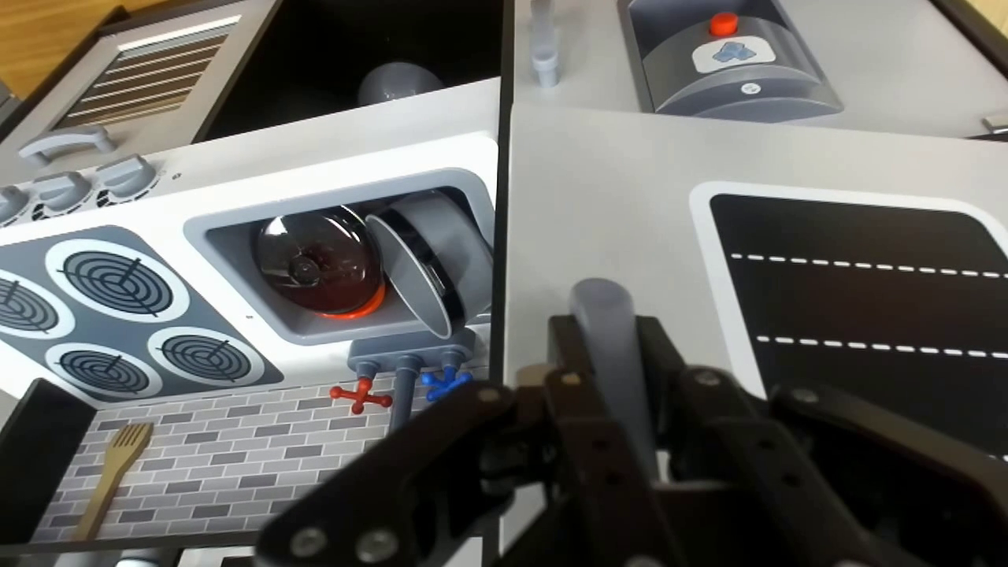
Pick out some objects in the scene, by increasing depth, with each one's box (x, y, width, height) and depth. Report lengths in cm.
1. gray round object: [365, 191, 127, 148], 44.0 cm
2. wooden fork: [73, 423, 80, 118], 67.8 cm
3. gray round object: [358, 61, 86, 45], 82.0 cm

